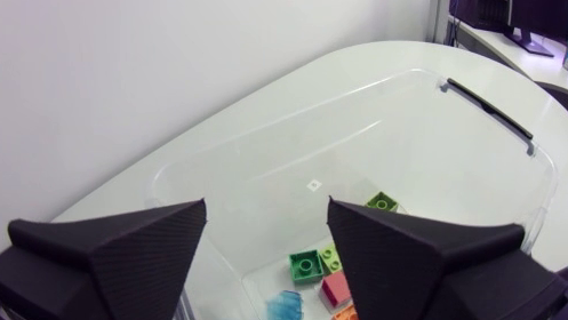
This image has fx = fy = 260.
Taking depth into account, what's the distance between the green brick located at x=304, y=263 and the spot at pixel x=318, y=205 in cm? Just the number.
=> 6.6
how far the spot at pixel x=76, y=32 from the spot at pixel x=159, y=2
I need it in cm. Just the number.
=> 14.4
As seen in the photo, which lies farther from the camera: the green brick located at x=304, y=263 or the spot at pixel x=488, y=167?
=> green brick located at x=304, y=263
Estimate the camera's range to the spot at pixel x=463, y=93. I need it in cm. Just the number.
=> 18.7
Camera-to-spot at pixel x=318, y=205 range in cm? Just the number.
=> 27.0
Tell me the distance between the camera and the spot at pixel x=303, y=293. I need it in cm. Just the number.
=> 25.9
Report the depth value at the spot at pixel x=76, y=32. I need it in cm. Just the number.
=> 24.9
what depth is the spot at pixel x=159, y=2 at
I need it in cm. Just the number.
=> 32.3
